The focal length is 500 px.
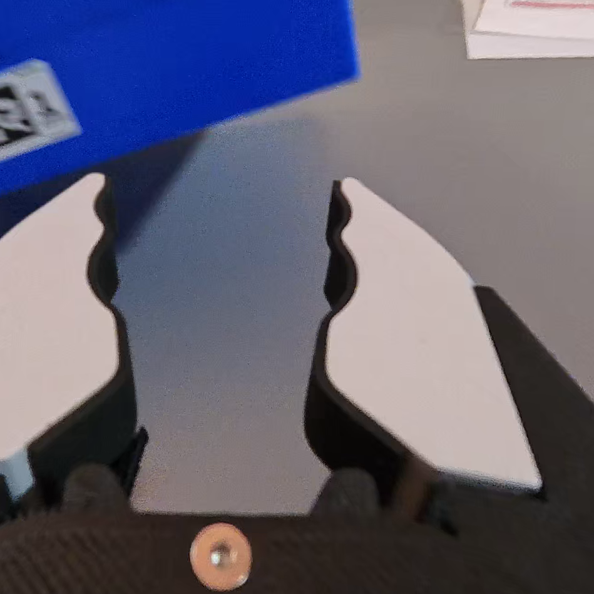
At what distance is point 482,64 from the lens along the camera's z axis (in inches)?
15.13

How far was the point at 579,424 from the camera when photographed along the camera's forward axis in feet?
0.261

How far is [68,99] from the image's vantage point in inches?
6.75

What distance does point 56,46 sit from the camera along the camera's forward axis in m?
0.158

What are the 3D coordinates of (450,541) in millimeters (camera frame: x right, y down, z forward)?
(15, 24, 61)

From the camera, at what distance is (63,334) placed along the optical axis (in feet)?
0.256

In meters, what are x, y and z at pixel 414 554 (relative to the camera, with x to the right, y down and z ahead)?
(0.011, 0.025, 0.059)

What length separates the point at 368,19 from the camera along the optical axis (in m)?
0.447

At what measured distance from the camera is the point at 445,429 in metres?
0.076

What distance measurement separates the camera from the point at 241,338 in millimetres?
253

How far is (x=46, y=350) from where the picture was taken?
2.95 inches
